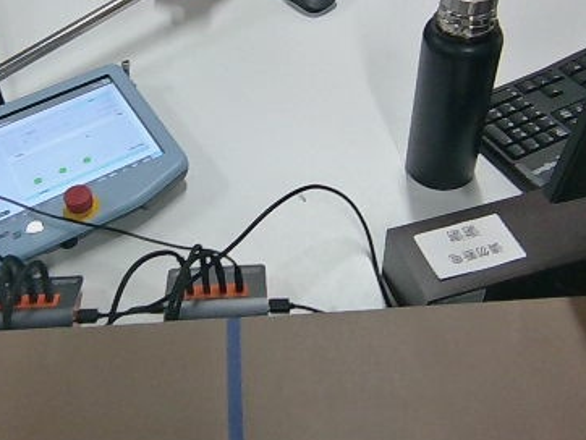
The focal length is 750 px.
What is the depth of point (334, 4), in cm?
102.7
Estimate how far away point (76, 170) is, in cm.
78.9
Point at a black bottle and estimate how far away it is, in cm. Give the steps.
Pixel: (462, 47)
Edge pixels: (418, 73), (491, 87)
Apparent size = √((491 − 418)² + (87 − 73)²) = 74 px
Real size ≈ 6.8 cm
Distance = focal length × real size / apparent size = 750 × 6.8 / 74 = 68.9 cm
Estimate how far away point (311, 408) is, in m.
0.506
